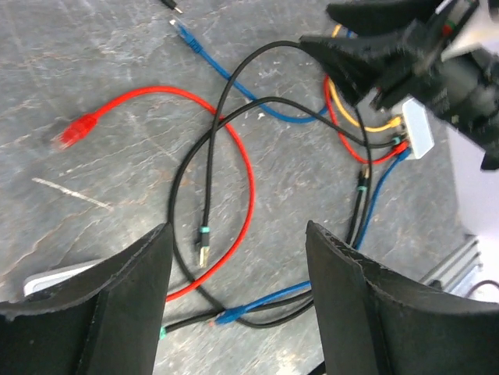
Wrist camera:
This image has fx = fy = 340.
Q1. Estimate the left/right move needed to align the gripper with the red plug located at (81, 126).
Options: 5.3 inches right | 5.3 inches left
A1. 5.3 inches left

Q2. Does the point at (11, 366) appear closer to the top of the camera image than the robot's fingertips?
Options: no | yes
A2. no

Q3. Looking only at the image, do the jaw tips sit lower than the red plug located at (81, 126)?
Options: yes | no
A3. yes

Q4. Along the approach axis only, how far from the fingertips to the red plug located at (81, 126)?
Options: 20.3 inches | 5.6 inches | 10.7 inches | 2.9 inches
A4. 5.6 inches

